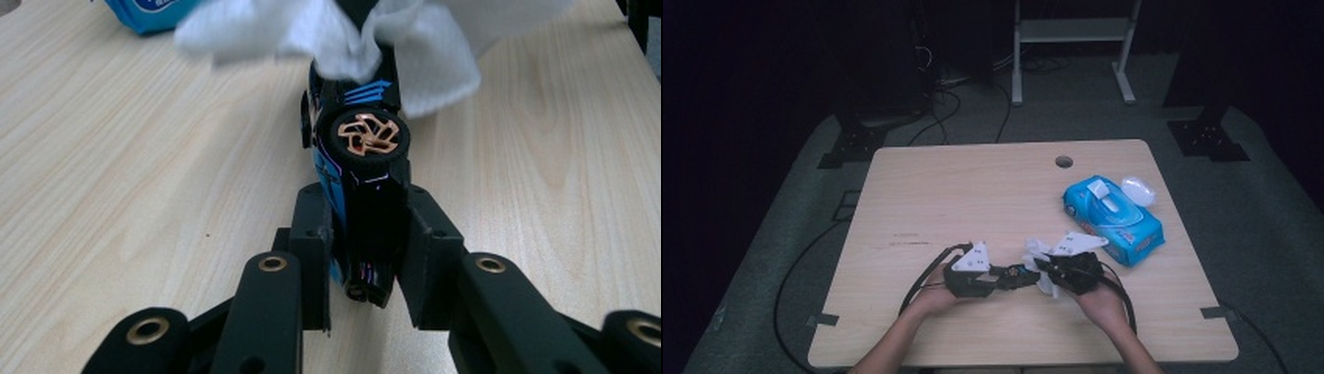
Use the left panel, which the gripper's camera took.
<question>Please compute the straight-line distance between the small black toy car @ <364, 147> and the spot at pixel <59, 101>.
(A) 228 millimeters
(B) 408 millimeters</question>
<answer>(A) 228 millimeters</answer>
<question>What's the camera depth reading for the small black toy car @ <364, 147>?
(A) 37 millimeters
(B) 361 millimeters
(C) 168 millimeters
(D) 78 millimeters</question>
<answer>(D) 78 millimeters</answer>
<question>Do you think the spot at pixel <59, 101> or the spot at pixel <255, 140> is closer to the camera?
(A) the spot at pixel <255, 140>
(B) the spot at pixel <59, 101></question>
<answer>(A) the spot at pixel <255, 140></answer>
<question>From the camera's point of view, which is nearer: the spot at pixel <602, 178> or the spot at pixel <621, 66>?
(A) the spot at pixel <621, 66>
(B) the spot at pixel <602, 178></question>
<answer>(B) the spot at pixel <602, 178></answer>
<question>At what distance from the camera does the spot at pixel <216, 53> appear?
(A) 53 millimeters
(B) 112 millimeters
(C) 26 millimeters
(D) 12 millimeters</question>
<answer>(B) 112 millimeters</answer>
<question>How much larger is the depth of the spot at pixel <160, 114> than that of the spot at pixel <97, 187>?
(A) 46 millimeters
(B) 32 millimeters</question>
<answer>(B) 32 millimeters</answer>
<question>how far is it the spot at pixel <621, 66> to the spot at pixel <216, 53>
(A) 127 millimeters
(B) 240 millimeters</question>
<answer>(B) 240 millimeters</answer>
